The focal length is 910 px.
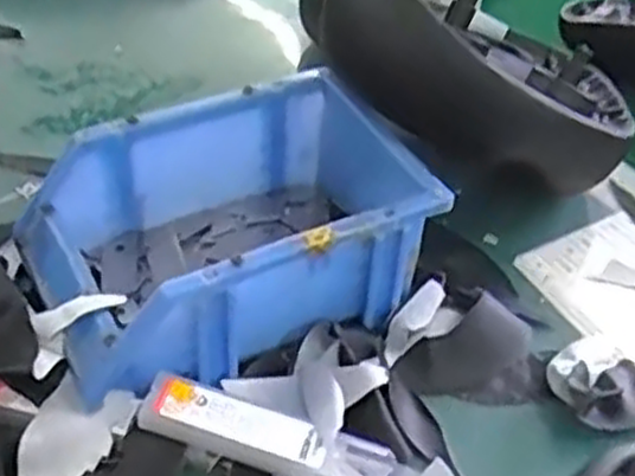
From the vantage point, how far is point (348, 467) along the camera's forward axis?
1.271ft

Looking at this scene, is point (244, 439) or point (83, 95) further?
point (83, 95)

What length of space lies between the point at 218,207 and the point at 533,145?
0.172 meters

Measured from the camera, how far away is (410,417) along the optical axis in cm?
41.2

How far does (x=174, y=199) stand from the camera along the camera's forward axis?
1.596 feet

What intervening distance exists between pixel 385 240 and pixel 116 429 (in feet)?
0.475

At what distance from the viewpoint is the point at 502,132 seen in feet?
1.484

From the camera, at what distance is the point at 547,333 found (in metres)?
0.460

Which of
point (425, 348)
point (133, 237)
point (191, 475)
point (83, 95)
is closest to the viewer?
point (191, 475)

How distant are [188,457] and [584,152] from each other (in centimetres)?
25.8

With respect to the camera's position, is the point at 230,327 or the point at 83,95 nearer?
the point at 230,327

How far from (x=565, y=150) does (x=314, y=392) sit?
7.22 inches

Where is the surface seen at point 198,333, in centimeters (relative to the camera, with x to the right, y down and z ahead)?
(-5.1, 4.1, 39.1)

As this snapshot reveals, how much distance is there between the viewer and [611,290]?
0.487 metres

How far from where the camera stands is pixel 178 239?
48.5 centimetres

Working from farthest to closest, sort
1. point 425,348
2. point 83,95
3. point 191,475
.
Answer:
point 83,95, point 425,348, point 191,475

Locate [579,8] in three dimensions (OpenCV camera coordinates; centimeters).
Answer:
(18.8, -16.4, 65.7)

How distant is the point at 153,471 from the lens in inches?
15.22

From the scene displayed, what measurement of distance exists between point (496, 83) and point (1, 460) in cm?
28.2

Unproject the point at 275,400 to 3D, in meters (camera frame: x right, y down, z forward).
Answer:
(-0.019, 0.075, 0.417)

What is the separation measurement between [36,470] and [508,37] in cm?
38.3

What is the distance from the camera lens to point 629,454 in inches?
10.75

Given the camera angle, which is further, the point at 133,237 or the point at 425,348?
the point at 133,237
